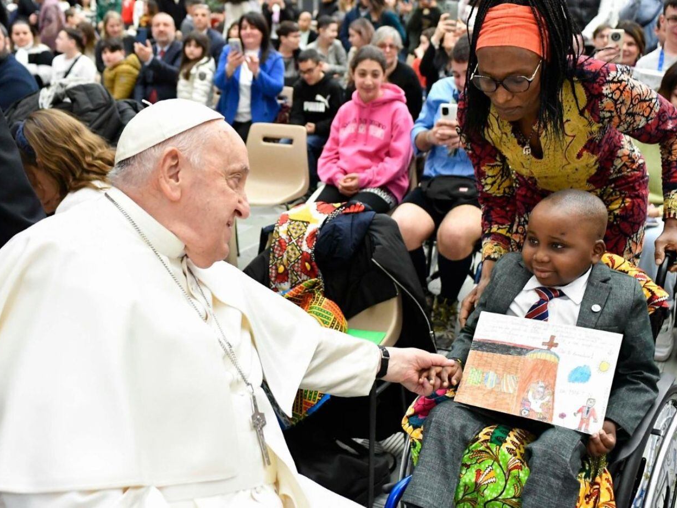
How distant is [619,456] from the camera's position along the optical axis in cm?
221

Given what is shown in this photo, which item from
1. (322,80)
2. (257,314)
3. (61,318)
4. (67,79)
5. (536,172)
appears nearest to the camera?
(61,318)

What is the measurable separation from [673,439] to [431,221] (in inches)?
95.4

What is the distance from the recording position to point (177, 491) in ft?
5.44

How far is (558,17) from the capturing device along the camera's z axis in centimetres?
226

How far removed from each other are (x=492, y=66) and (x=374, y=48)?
3095 mm

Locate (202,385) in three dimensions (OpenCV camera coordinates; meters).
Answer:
(-0.28, 0.27, 1.69)

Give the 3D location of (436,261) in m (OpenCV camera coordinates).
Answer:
(0.71, 0.06, 6.00)

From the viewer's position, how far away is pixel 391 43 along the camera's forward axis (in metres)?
6.91

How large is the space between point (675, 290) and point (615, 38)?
187 centimetres

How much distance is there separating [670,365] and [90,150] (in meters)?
3.22

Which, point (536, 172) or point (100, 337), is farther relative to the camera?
point (536, 172)

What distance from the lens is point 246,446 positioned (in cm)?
182

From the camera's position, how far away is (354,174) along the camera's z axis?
5.04 m

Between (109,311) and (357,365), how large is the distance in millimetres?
788

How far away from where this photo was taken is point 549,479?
2.13 m

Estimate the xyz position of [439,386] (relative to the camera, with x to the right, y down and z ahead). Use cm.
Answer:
(28, 37, 232)

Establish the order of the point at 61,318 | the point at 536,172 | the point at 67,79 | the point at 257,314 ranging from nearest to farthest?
the point at 61,318
the point at 257,314
the point at 536,172
the point at 67,79

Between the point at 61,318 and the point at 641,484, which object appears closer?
the point at 61,318

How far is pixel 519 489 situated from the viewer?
220 cm

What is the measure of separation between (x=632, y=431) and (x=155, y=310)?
51.8 inches

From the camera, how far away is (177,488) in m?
1.66
